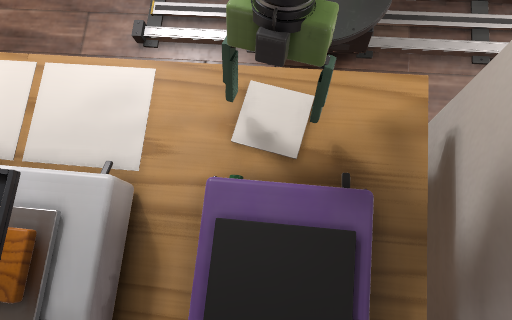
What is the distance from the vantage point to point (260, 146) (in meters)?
0.562

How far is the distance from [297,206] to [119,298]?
26.8cm

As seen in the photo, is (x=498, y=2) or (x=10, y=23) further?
(x=10, y=23)

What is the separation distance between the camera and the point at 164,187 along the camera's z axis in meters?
0.565

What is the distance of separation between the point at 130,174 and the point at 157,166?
40mm

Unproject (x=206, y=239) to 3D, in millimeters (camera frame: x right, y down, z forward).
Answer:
(-57, 92, 473)

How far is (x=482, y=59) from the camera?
1.469 m

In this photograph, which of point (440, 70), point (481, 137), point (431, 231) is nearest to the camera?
point (481, 137)

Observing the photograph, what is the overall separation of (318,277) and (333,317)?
0.142 ft

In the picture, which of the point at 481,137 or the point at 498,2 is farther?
the point at 498,2

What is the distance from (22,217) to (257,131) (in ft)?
1.014

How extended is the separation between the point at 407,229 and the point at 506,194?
0.124 meters

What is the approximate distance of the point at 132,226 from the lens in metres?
0.556

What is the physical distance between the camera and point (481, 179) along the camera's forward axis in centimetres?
50.3

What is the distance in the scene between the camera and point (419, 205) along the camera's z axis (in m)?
0.529

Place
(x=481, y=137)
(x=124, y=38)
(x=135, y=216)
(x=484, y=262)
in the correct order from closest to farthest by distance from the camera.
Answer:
(x=484, y=262) → (x=481, y=137) → (x=135, y=216) → (x=124, y=38)

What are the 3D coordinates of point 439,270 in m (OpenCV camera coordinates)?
(0.280, 0.168, 0.621)

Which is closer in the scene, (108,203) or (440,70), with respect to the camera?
(108,203)

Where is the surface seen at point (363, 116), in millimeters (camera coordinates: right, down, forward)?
(148, -60, 563)

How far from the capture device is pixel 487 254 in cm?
47.2

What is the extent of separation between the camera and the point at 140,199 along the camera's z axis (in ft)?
1.850

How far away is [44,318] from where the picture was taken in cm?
45.9

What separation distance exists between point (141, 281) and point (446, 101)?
1.296 m
